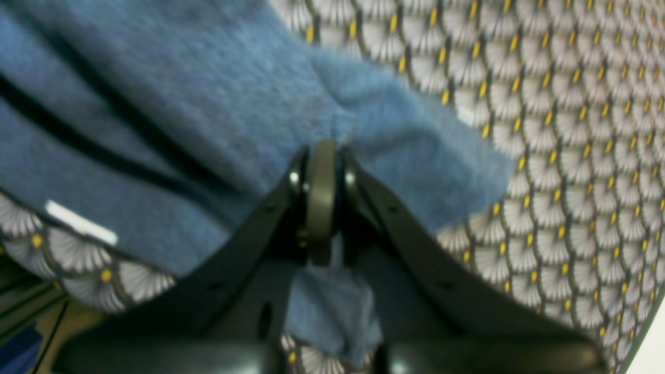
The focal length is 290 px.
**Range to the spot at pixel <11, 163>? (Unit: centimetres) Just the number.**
14

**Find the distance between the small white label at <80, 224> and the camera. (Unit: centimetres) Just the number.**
15

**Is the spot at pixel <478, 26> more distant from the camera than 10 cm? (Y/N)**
Y.

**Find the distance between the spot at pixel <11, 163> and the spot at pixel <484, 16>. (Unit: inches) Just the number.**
12

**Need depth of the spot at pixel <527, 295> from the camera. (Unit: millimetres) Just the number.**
213

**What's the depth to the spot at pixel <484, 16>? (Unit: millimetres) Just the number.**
196

